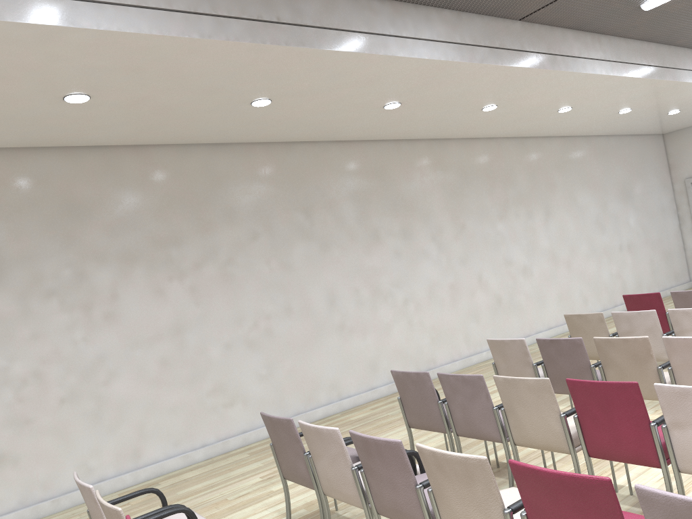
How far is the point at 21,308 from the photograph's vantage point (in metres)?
5.72

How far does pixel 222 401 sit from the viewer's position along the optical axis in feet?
22.2

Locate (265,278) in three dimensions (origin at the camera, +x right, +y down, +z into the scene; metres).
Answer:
(-0.97, 0.23, 7.28)

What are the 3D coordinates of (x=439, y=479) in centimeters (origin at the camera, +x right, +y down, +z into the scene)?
(44, 103, 281)

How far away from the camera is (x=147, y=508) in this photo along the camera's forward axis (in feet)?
17.4

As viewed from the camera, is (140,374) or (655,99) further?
(655,99)

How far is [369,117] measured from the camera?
282 inches

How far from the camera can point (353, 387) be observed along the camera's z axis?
7.83 metres

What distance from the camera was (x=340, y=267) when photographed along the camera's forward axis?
7944 millimetres

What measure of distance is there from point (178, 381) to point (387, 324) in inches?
119

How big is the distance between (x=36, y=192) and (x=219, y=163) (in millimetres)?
2012

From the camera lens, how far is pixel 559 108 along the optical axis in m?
8.60

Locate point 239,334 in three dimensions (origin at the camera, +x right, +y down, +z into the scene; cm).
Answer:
(-124, 87, 699)

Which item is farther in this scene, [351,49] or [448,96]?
[448,96]

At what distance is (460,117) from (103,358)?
208 inches

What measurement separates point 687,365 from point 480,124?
5.26 meters

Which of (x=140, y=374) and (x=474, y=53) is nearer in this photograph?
(x=474, y=53)

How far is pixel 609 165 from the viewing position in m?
12.1

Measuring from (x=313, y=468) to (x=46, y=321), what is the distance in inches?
136

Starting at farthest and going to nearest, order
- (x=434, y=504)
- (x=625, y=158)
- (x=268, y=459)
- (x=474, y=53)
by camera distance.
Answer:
(x=625, y=158)
(x=268, y=459)
(x=474, y=53)
(x=434, y=504)

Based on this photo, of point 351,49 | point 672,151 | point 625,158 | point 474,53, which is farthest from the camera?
point 672,151

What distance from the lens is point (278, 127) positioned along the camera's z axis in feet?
22.4

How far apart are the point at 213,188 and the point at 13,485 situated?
11.9 feet
